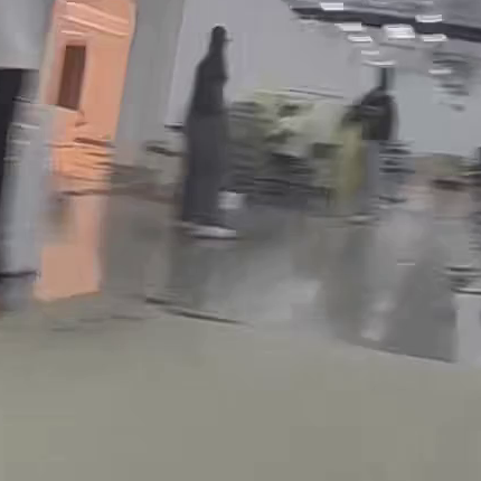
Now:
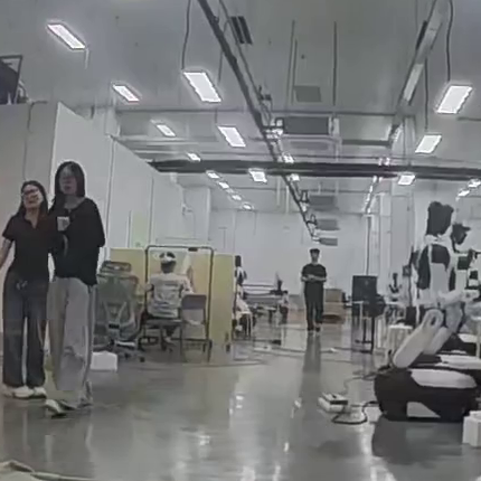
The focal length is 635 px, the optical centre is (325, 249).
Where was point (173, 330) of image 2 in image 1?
[296, 176]
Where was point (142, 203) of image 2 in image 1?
[279, 48]
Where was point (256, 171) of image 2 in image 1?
[397, 27]
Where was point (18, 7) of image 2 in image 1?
out of view
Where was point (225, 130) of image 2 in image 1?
out of view
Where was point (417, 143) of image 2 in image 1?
out of view
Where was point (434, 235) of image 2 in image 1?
out of view
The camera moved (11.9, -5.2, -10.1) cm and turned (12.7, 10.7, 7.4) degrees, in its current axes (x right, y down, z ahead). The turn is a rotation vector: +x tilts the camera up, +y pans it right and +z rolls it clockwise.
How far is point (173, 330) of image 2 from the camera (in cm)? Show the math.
Same point in image 1: (296, 176)
Lens distortion: small
Corrected for the turn = (296, 176) rotated by (-12.7, -10.7, -7.4) degrees = (174, 330)
Parallax in x = 174 − 173 = 1 px, too small to triangulate
Depth ≈ 755.8 cm
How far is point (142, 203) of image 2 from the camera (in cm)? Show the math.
Same point in image 1: (279, 48)
Lens distortion: too large to triangulate
Depth ≈ 820.1 cm
